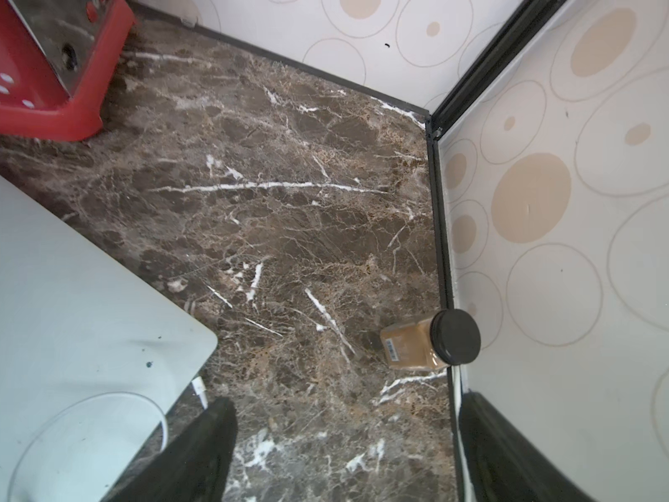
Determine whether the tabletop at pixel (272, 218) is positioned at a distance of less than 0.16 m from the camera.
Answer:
no
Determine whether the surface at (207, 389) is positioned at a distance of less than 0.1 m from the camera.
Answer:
no
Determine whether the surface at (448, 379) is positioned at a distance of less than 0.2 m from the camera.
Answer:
no
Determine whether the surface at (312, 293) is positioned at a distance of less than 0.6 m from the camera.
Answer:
yes
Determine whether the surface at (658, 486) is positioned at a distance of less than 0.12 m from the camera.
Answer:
no
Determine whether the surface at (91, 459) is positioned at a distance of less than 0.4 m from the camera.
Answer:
yes
